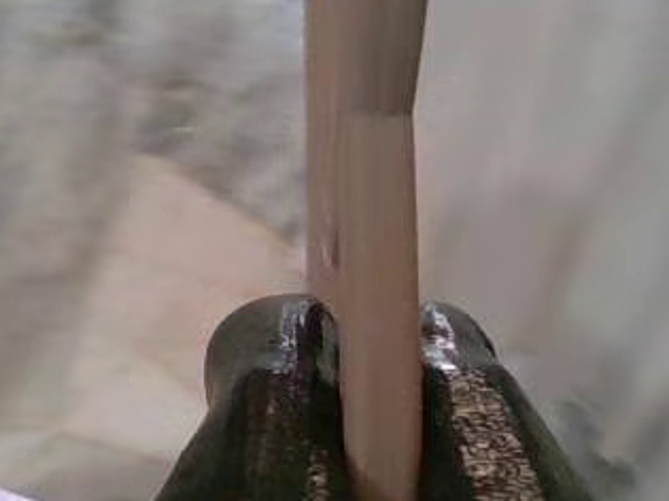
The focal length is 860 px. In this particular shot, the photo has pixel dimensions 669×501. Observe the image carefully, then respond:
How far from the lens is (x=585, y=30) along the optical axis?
22.26 inches

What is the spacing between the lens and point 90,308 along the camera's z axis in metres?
0.93

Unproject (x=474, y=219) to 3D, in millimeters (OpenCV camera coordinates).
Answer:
(113, -23, 713)

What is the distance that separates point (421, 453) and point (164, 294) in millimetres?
894

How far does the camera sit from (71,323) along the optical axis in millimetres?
913

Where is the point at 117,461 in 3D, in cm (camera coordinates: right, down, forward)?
(-21.4, 21.0, 82.6)

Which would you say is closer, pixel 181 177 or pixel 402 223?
pixel 402 223

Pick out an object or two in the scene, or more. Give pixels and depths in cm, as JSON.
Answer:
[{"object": "pink bar", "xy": [366, 79], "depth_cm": 7.6}]

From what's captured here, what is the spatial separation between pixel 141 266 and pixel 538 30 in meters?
0.53

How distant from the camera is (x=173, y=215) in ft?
3.30

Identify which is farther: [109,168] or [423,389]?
[109,168]

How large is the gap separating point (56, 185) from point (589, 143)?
671 mm

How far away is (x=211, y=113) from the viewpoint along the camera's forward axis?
111.4cm

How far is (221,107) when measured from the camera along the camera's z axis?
3.682 ft

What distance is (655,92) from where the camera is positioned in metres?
0.54

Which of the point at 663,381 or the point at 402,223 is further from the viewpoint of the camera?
the point at 663,381

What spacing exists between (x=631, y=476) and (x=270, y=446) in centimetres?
67.0

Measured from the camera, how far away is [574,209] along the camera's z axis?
0.62 m
